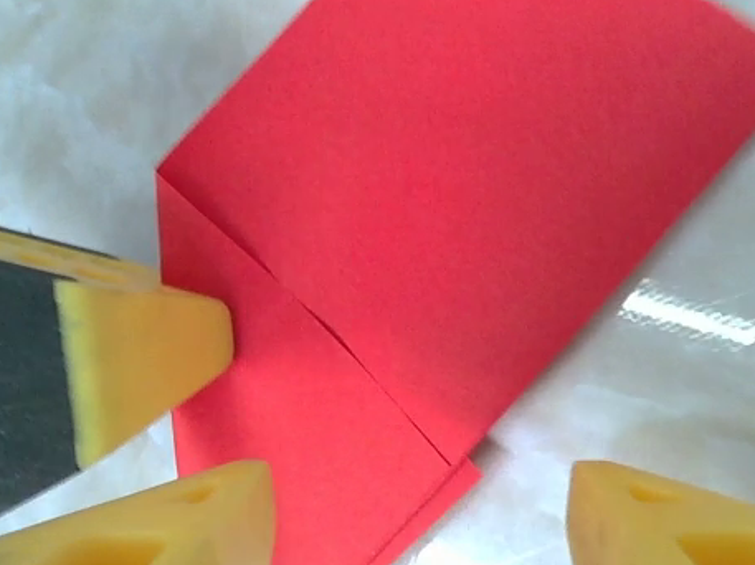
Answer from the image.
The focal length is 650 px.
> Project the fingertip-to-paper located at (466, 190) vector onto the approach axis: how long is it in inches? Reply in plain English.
Along the tool axis, the paper sits beyond the tool tip by 2.4 inches.
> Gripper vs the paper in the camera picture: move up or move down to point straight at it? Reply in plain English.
To line up on the paper, the camera view shows the gripper should go up.
